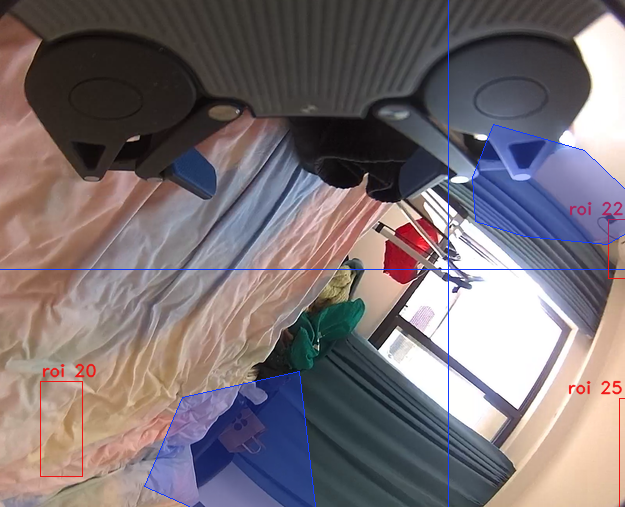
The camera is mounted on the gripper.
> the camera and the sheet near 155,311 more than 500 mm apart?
No.
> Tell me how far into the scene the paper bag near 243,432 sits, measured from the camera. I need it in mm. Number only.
1526
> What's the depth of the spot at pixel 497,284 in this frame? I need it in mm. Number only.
1966
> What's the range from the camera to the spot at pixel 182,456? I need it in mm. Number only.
805
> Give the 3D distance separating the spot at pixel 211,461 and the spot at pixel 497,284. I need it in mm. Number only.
2427
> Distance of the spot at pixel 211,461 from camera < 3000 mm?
Yes.
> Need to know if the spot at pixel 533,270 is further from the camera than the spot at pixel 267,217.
Yes.
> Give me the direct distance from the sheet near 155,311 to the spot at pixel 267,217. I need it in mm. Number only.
215
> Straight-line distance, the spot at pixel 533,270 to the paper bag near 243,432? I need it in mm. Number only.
2288
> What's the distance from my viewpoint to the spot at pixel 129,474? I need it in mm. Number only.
529
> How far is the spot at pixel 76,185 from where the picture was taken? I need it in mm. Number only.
166
